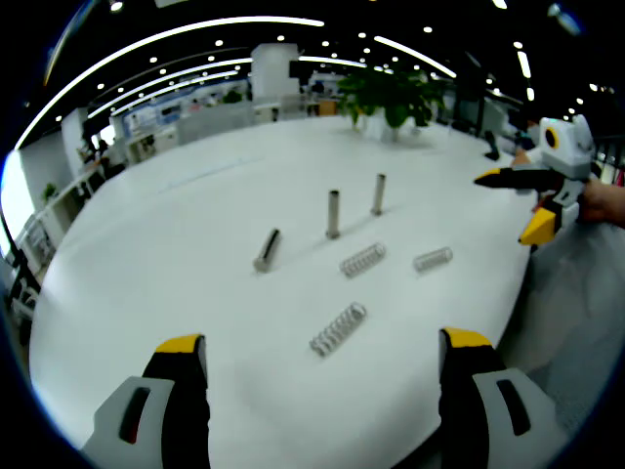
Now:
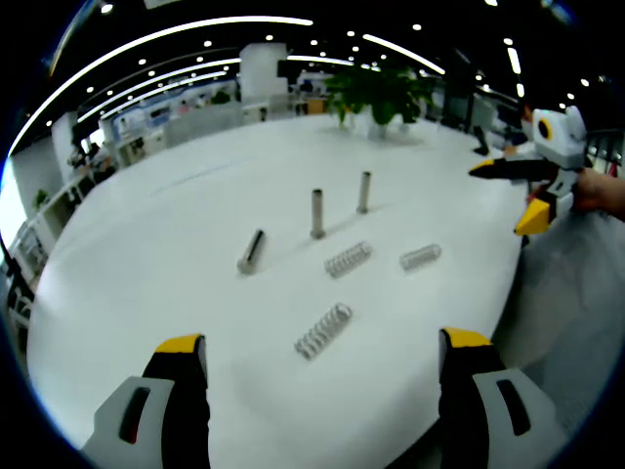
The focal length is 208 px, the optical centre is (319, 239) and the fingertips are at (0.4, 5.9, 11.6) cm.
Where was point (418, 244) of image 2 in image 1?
[431, 247]
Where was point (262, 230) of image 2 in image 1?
[278, 229]
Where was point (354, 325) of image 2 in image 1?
[367, 324]
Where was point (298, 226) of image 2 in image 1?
[313, 226]
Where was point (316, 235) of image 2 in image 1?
[332, 236]
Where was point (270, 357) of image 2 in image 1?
[282, 354]
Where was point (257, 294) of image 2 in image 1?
[271, 293]
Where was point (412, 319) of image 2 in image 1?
[423, 320]
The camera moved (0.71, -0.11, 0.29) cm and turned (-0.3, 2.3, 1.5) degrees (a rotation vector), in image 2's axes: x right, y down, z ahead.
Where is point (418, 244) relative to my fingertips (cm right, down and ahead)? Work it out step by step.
In image 1: (431, 247)
Lens distortion: small
With the camera's turn undone = (431, 247) rotated by (0.3, -2.3, -1.5) degrees = (421, 243)
Shift in x = 421 − 418 = 3 px, too small to triangulate
Estimated depth ≈ 23.0 cm
Right of the camera ≈ 12.0 cm
Down from the camera ≈ 0.6 cm
Offset = (right, down, depth) − fingertips = (12.0, 0.6, 23.0) − (0.4, 5.9, 11.6) = (11.6, -5.3, 11.4) cm
Between the fingers? no
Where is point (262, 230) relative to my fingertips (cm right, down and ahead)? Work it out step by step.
In image 1: (278, 229)
Lens distortion: small
With the camera's turn undone = (278, 229) rotated by (0.3, -2.3, -1.5) degrees = (269, 229)
Shift in x = 269 − 262 = 7 px, too small to triangulate
Estimated depth ≈ 23.8 cm
Right of the camera = (x − centre x) × depth ÷ focal length = (262 − 319) × 23.8 ÷ 208 = -6.5 cm
Down from the camera = (y − centre y) × depth ÷ focal length = (230 − 239) × 23.8 ÷ 208 = -1.0 cm
Offset = (right, down, depth) − fingertips = (-6.5, -1.0, 23.8) − (0.4, 5.9, 11.6) = (-6.9, -6.9, 12.2) cm
Between the fingers? no
